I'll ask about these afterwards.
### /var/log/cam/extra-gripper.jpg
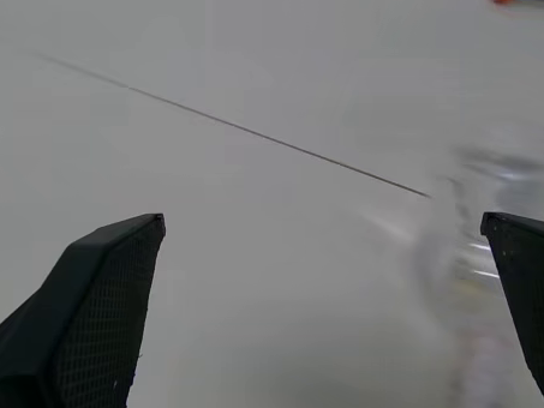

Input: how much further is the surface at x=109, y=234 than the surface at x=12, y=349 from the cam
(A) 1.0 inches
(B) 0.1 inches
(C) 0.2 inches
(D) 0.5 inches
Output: (A)
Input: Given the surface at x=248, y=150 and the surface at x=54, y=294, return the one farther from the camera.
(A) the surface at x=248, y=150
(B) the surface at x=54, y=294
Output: (A)
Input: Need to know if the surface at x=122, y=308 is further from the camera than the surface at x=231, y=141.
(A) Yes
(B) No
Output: (B)
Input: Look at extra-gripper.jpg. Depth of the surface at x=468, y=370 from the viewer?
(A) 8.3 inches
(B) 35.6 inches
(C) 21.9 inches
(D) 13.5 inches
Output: (A)
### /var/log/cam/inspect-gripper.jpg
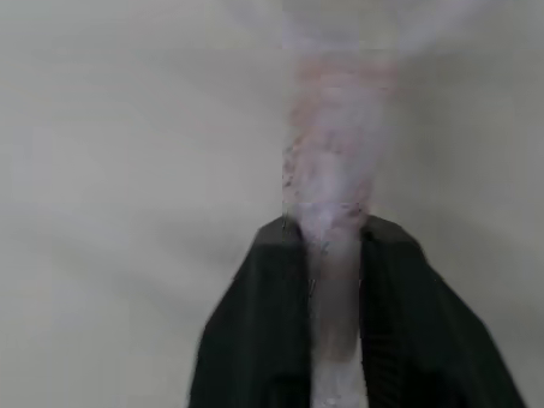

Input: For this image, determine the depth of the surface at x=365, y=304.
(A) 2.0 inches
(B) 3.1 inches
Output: (B)
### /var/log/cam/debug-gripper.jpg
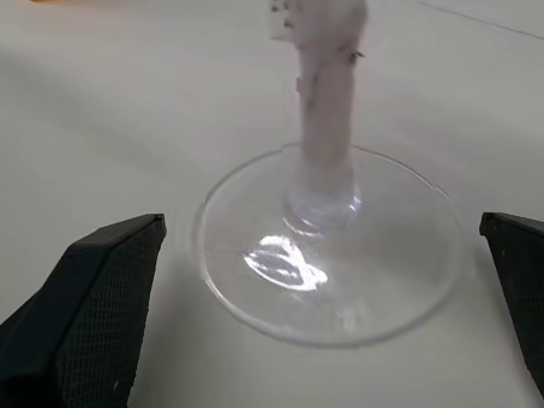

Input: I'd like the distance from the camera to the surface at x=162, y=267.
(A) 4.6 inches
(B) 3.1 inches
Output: (A)
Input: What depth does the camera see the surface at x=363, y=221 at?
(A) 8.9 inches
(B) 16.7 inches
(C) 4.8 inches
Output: (C)
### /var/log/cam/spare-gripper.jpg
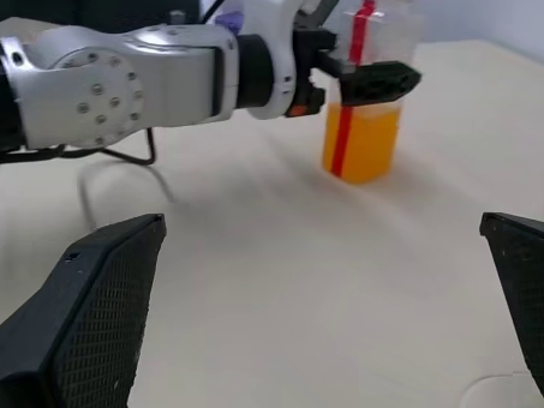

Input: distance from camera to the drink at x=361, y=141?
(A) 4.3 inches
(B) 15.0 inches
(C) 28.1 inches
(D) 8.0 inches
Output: (B)
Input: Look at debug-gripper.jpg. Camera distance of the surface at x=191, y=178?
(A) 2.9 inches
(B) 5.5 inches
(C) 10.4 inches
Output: (B)
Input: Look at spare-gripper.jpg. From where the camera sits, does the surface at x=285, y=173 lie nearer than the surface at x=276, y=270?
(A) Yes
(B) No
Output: (B)
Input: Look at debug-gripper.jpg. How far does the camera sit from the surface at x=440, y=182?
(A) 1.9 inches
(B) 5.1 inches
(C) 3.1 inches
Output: (B)
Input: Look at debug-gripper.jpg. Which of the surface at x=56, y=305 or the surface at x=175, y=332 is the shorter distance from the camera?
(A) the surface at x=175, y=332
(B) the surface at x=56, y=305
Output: (B)
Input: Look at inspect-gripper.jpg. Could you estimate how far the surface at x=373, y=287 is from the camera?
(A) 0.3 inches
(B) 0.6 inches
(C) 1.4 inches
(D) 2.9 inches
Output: (D)
